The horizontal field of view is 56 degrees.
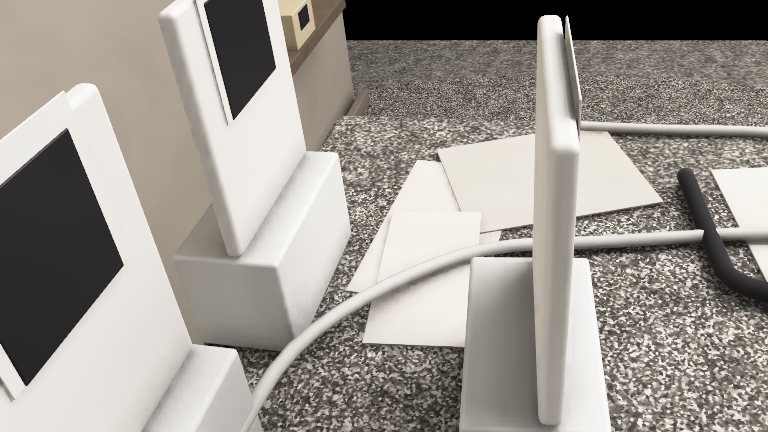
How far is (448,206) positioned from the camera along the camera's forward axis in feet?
3.267

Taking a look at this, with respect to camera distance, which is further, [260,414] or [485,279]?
[260,414]

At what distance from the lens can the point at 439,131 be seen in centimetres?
116.9

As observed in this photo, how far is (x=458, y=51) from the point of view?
3.143 m

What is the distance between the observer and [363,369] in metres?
0.777

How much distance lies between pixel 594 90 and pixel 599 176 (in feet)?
6.030

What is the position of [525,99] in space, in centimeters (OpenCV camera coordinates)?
(53.3, -43.9, 273.1)

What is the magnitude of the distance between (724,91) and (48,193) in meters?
2.645

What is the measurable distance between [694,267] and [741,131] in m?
0.316

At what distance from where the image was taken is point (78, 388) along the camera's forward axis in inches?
19.44

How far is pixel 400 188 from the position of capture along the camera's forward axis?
1.049m

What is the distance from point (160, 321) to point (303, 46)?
1.494 m

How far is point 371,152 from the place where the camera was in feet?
3.734

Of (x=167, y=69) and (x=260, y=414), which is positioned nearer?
(x=260, y=414)

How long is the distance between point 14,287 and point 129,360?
0.467 feet

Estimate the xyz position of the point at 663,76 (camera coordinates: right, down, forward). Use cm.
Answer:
(106.6, -53.2, 276.5)

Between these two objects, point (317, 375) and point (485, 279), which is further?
point (317, 375)

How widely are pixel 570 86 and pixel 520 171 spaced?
1.908 ft

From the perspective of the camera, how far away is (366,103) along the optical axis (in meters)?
2.790

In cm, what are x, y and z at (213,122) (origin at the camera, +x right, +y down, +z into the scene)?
(-15.6, -8.6, 66.5)

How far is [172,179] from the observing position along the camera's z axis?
159.7 centimetres

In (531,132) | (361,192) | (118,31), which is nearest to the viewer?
(361,192)

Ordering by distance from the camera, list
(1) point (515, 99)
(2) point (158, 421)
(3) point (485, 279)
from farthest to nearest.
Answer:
(1) point (515, 99)
(3) point (485, 279)
(2) point (158, 421)
